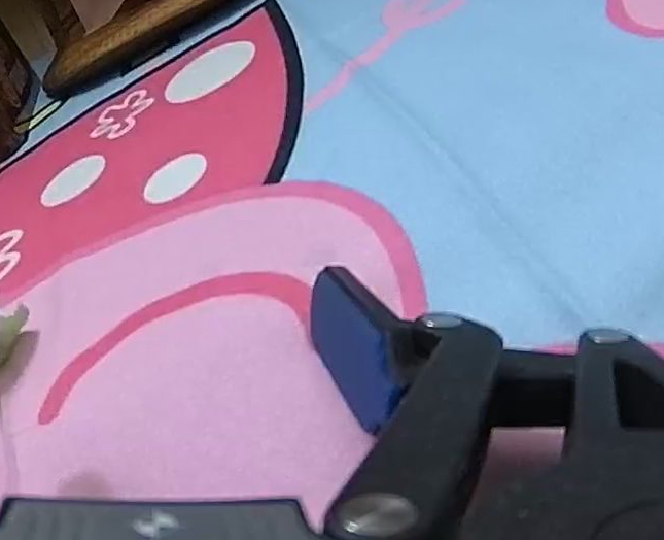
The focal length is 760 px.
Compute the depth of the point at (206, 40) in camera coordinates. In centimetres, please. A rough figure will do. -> Depth: 32 cm.
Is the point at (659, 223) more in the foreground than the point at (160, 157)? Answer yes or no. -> Yes.
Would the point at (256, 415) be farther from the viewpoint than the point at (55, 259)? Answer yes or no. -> No.
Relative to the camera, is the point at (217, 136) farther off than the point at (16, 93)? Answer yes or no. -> No.
